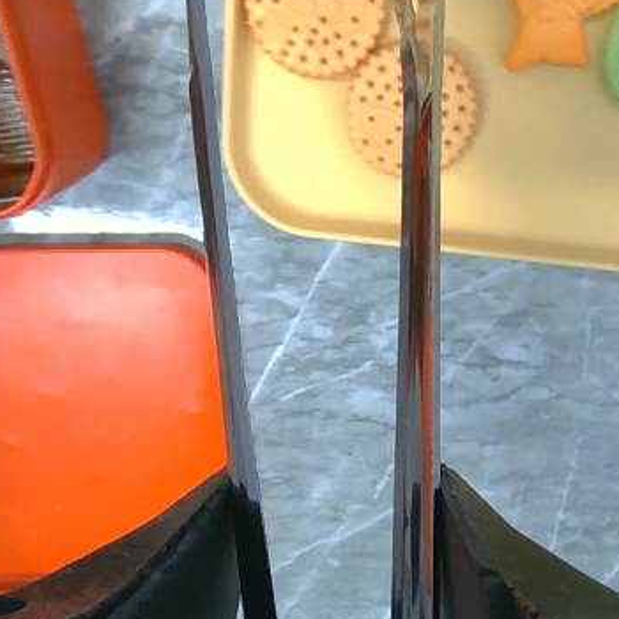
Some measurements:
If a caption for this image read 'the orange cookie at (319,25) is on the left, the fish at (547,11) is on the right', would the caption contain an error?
no
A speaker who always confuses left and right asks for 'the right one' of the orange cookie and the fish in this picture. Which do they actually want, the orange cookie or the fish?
the orange cookie
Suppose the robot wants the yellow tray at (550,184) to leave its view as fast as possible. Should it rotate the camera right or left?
left
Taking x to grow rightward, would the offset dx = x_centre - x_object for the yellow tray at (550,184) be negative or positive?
negative
